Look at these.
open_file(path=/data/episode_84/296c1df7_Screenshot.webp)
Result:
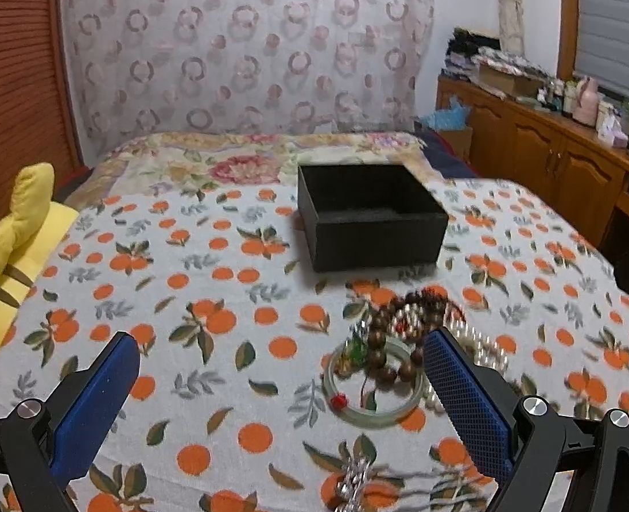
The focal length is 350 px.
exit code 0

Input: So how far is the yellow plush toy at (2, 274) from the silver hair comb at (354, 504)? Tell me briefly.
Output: Straight line: 56.6 centimetres.
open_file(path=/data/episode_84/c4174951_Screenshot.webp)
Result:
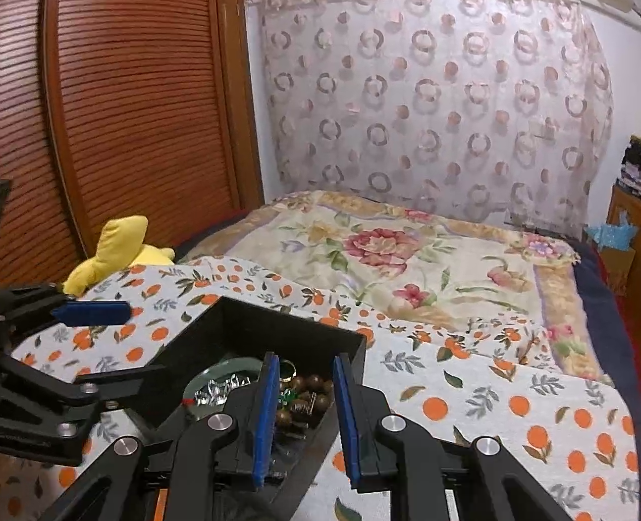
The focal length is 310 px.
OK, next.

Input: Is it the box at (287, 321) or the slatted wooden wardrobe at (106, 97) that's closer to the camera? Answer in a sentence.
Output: The box is nearer.
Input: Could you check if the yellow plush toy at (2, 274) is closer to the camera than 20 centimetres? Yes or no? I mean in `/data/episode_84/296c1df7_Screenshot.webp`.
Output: no
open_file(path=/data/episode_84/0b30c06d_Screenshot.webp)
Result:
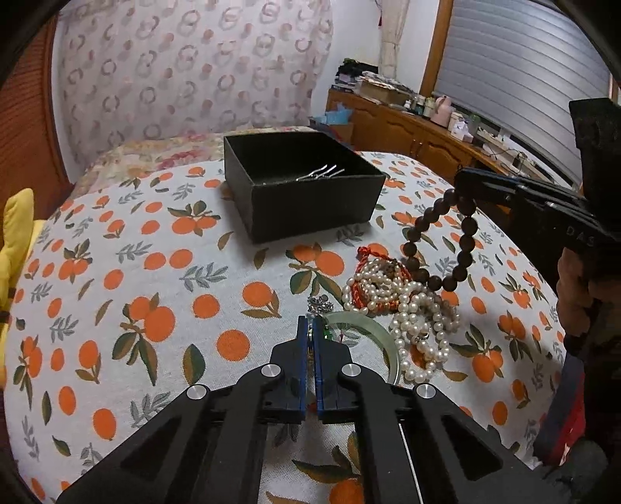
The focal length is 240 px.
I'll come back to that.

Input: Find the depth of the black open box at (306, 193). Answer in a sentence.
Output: I'd estimate 18.1 centimetres.
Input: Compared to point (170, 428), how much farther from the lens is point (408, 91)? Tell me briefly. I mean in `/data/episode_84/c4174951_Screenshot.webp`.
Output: Approximately 145.8 centimetres.
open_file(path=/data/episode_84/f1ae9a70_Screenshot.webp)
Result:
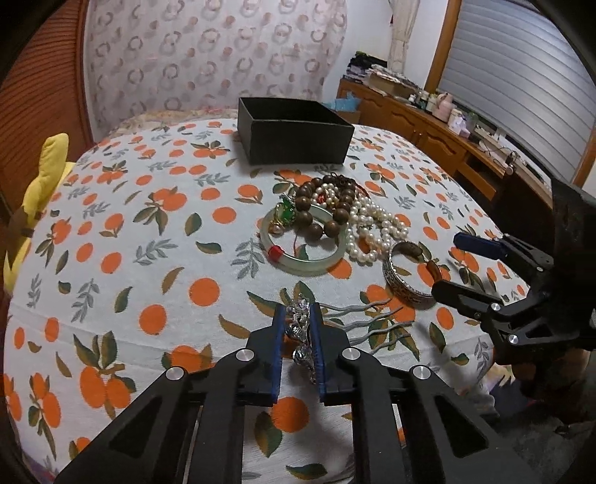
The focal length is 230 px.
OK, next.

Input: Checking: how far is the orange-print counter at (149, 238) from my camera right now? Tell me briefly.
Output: Somewhere near 16.0 centimetres.
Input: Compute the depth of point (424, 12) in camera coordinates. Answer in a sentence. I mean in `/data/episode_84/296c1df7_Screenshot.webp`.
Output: The camera is 180.3 centimetres from point (424, 12).
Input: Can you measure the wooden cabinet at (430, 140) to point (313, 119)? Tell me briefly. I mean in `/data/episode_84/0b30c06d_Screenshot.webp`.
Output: About 106.2 centimetres apart.
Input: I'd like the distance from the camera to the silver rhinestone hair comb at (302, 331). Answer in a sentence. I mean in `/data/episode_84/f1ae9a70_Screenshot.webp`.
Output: Its depth is about 11.8 centimetres.
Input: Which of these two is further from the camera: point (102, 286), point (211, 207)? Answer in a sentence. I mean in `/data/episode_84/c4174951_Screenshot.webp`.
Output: Point (211, 207), it's more distant.
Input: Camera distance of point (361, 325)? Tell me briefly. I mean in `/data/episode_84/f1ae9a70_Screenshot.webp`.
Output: 14.6 centimetres or so.
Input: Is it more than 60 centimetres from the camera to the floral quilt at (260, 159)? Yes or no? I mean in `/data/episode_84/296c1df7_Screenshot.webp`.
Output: yes
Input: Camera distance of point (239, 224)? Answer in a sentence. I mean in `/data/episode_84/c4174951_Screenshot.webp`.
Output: It's about 116.3 centimetres away.
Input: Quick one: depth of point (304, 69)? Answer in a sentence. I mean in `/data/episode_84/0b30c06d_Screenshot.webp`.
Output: The camera is 156.1 centimetres from point (304, 69).
